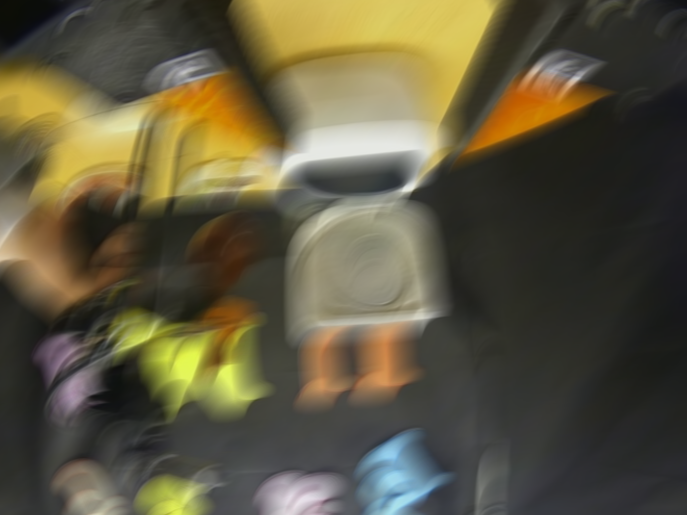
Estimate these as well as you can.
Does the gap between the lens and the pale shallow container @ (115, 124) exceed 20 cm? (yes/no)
yes
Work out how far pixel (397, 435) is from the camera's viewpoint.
around 90.5 cm
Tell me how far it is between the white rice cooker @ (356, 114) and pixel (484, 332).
around 89.4 cm
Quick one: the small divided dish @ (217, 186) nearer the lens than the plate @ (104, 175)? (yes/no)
no
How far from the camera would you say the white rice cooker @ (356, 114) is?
around 33.2 cm
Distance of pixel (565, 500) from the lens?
around 53.9 cm
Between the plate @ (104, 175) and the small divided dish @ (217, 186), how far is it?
around 28.3 cm
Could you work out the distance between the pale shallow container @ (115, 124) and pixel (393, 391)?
around 104.1 cm
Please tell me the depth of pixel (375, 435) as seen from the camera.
around 89.7 cm
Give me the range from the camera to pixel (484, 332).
around 97.2 cm
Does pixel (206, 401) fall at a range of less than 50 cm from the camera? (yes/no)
no
